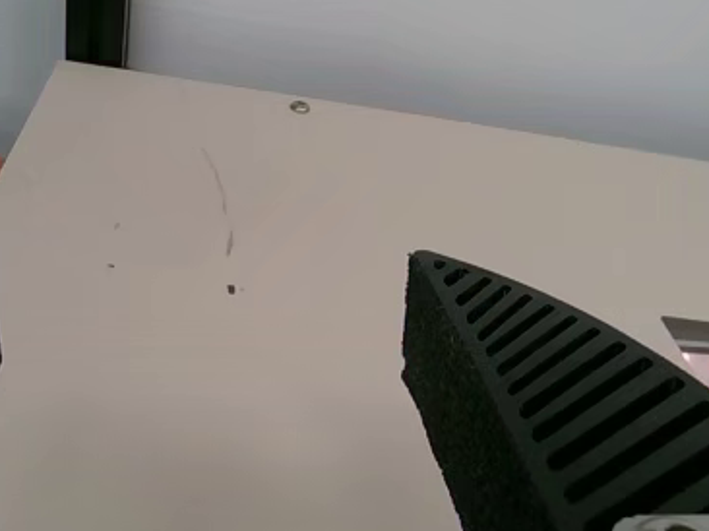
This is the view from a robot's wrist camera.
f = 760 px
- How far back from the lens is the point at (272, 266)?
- roughly 14.9 in
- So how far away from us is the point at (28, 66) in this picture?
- roughly 21.7 in
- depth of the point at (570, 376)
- roughly 4.0 in
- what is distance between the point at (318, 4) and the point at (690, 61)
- roughly 11.2 in
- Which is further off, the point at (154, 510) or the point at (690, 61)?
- the point at (690, 61)
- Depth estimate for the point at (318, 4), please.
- roughly 21.3 in
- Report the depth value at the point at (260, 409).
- roughly 12.0 in
